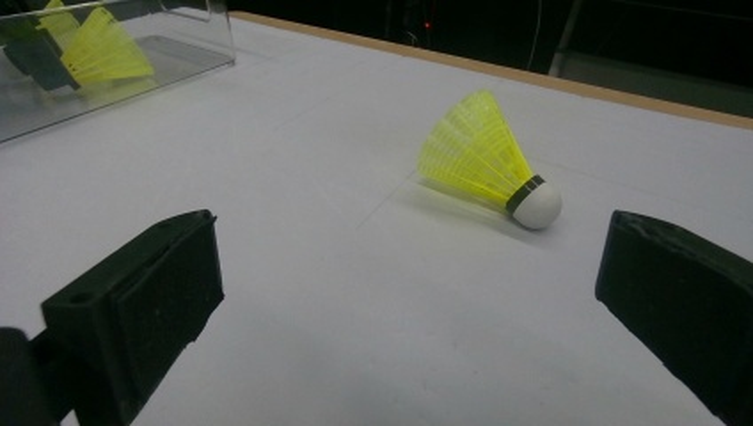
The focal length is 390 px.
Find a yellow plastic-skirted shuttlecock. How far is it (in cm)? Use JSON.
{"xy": [471, 158], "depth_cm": 21.8}
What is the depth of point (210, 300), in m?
0.081
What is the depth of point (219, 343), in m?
0.159
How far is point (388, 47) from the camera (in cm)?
48.4
